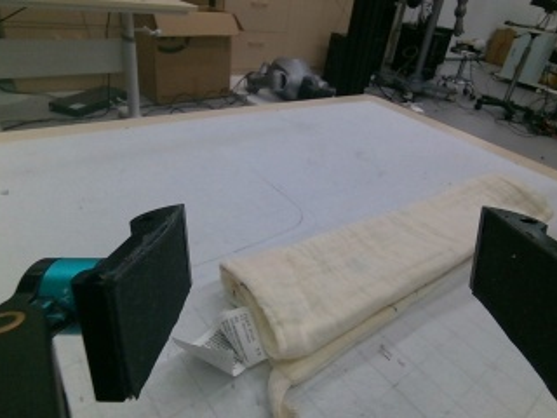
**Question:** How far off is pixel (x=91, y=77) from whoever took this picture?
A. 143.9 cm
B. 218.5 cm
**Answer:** B. 218.5 cm

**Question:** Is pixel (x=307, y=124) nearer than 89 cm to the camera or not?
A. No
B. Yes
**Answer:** B. Yes

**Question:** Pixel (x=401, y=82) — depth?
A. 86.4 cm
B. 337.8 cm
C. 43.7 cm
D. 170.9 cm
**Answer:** B. 337.8 cm

